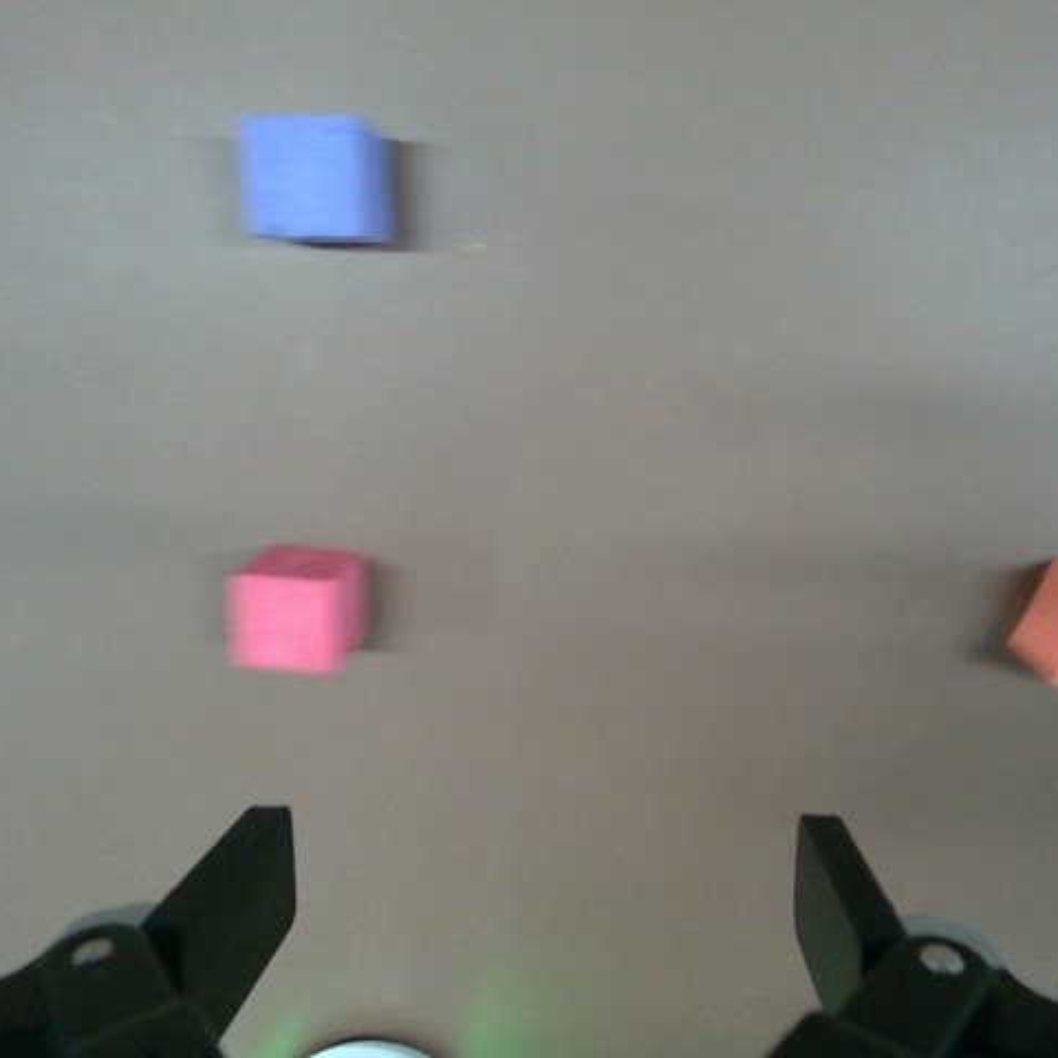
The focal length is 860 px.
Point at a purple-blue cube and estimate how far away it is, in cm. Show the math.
Pixel: (316, 170)
Endpoints: (241, 178), (391, 178)
Size in the image = 391 - 241 = 150 px
Actual size ~ 8.1 cm
Distance from the camera = focal length * actual size / size in the image = 860 * 8.1 / 150 = 46.4 cm
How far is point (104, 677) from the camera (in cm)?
58.3
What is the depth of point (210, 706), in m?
0.588
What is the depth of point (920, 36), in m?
0.470
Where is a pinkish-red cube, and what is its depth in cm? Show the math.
Pixel: (296, 596)
Endpoints: (230, 608), (366, 608)
Size in the image = 366 - 230 = 136 px
Actual size ~ 8.5 cm
Distance from the camera = focal length * actual size / size in the image = 860 * 8.5 / 136 = 53.8 cm
